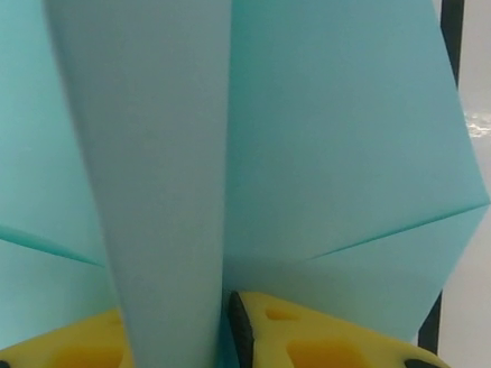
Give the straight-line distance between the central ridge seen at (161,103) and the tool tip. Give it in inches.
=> about 2.1 inches
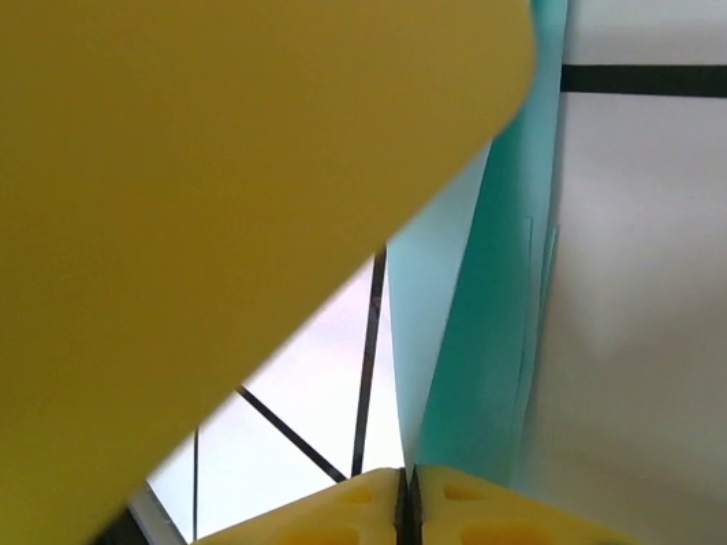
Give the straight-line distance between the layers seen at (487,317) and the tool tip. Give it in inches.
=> about 1.3 inches
